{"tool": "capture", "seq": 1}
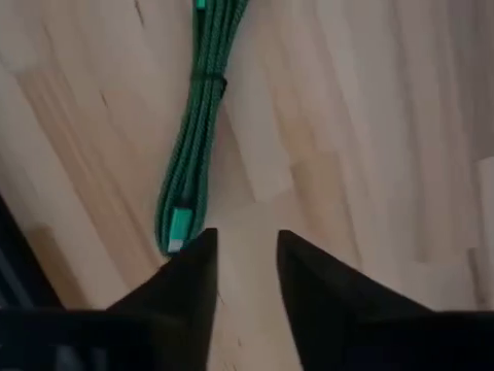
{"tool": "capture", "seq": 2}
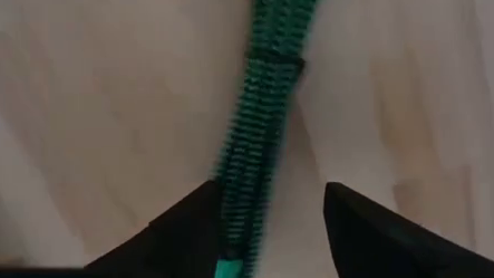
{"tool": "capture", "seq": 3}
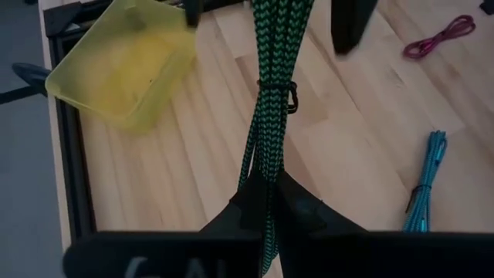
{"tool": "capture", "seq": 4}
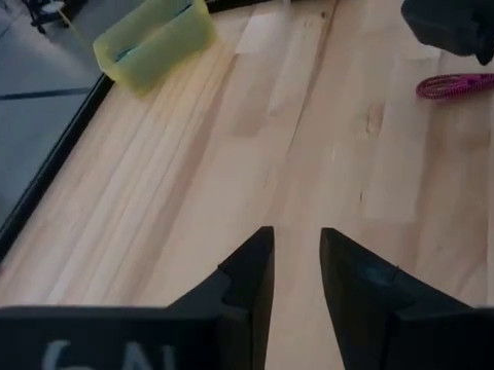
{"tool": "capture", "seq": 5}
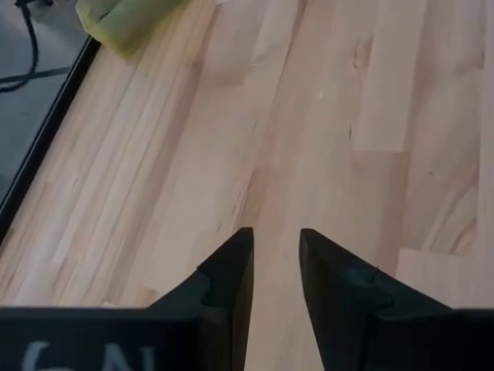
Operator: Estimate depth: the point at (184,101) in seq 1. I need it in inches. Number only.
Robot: 6
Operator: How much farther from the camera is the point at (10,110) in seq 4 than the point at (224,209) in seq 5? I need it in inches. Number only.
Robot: 109
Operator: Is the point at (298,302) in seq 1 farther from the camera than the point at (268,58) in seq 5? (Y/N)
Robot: N.
